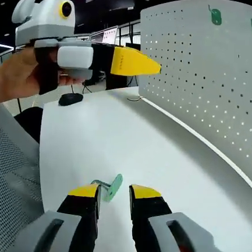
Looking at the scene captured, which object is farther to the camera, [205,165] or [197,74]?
[197,74]

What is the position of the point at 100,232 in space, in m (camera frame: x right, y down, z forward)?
(-0.028, 0.139, 0.113)

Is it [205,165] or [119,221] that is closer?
[119,221]

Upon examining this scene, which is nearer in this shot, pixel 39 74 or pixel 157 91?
pixel 39 74

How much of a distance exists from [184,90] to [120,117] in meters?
0.200

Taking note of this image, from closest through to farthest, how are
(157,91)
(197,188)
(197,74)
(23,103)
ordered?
(197,188) < (197,74) < (157,91) < (23,103)

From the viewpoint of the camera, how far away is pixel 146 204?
76mm

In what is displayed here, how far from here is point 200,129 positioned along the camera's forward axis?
28.4cm

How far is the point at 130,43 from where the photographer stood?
228.8 centimetres

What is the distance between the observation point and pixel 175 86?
323 mm

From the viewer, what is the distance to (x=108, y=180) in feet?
0.618

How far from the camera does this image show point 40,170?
0.600 ft

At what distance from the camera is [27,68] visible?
9.0 centimetres

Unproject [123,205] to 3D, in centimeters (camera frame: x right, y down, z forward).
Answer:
(0.0, 11.4, 15.2)

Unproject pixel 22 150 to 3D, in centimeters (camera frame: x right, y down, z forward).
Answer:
(-21.1, 5.1, 18.3)

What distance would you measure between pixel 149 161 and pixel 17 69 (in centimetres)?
25.3

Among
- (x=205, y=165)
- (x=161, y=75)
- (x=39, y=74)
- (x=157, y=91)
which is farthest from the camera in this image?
(x=157, y=91)

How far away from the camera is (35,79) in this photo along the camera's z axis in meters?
0.121

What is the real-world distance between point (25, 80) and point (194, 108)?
1.164 ft

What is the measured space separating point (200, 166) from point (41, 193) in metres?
0.304

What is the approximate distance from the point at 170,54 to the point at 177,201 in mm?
357

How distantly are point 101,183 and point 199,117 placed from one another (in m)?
0.276

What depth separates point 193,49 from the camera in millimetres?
229
